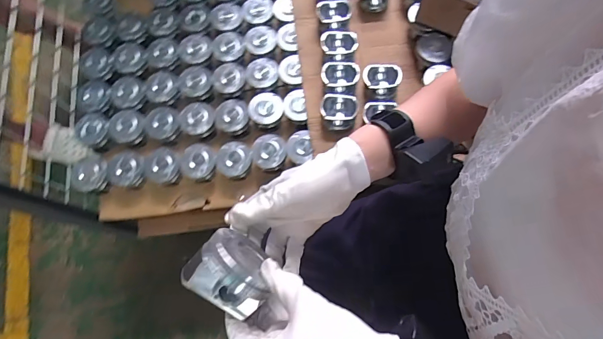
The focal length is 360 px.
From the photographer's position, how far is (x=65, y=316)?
1.069 metres

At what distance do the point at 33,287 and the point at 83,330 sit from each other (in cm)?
20.4

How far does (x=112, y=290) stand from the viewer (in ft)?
3.676

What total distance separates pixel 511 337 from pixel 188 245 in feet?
3.224

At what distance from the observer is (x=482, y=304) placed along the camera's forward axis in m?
0.309

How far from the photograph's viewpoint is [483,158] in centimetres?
30.4

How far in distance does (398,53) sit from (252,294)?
700 millimetres

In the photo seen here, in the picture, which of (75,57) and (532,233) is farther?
(75,57)

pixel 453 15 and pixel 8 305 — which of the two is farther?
pixel 8 305

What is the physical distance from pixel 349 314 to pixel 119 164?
65.2 centimetres

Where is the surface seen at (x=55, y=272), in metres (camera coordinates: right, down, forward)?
(-0.738, 0.315, 1.129)

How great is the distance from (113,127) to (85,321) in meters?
0.654

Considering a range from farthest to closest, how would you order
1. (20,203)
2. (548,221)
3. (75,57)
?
(75,57) > (20,203) > (548,221)

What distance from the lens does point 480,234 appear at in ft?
0.990

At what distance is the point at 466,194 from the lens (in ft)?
1.050

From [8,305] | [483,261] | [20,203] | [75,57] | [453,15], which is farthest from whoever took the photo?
[8,305]

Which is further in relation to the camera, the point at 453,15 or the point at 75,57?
the point at 75,57

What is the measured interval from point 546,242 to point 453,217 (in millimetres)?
107

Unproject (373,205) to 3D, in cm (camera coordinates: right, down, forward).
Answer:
(10.8, 5.3, 52.2)

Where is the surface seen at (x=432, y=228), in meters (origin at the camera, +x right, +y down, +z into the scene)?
(0.184, 0.083, 0.489)

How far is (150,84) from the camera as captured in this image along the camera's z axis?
835 millimetres

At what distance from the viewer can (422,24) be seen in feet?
2.547

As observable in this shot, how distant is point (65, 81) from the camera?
80.4 centimetres
